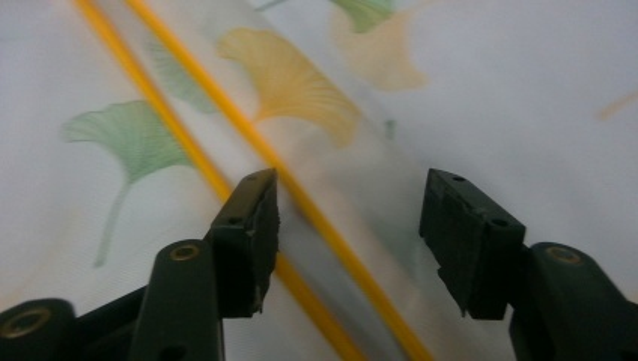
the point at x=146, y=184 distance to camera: 4.6 in.
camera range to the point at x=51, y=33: 5.4 in.
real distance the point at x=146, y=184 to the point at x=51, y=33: 3.3 in.
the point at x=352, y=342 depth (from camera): 4.0 in.
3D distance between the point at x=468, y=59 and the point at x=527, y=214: 2.5 in.
